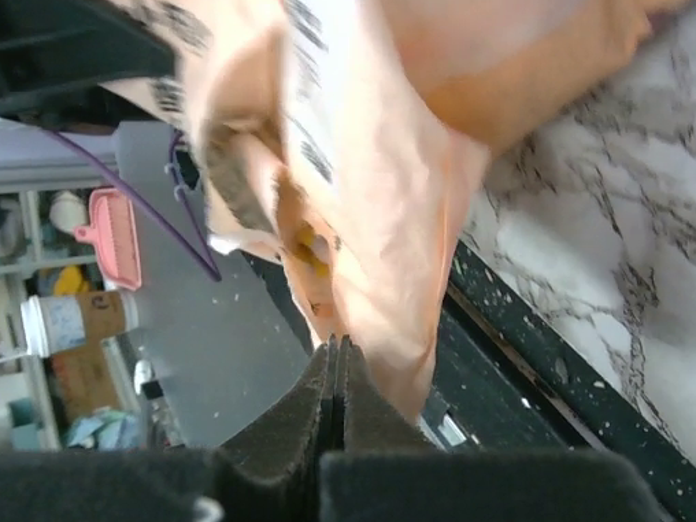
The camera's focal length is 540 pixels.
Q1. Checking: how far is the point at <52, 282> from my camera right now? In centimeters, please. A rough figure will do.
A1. 253 cm

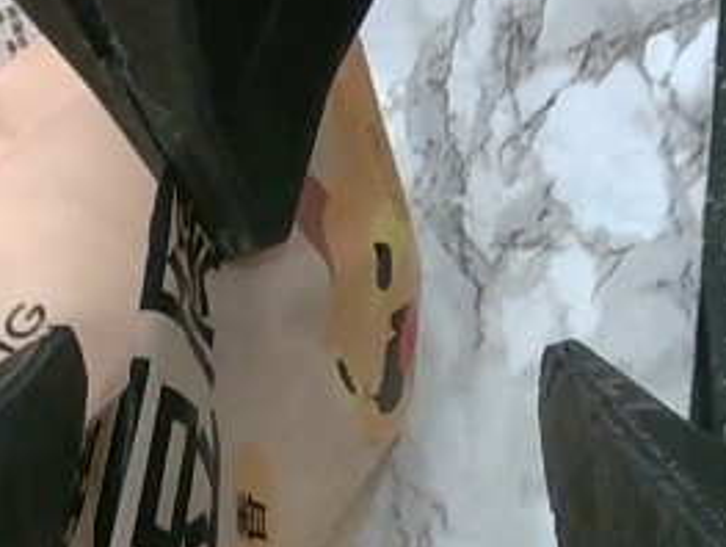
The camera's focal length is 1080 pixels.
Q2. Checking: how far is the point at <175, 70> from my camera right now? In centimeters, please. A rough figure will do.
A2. 13 cm

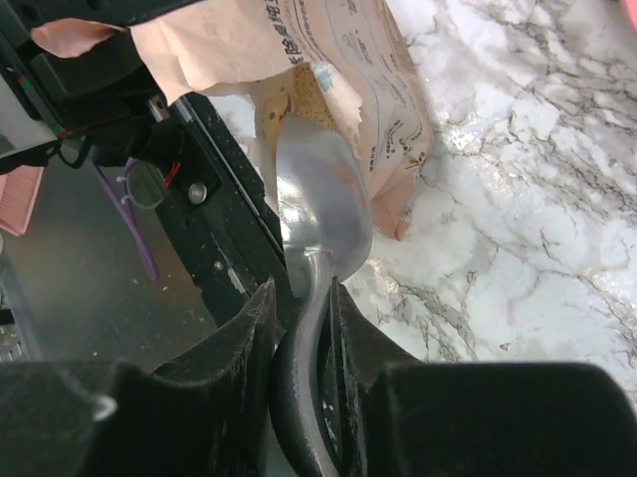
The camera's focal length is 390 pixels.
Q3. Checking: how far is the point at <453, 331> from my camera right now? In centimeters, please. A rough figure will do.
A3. 38 cm

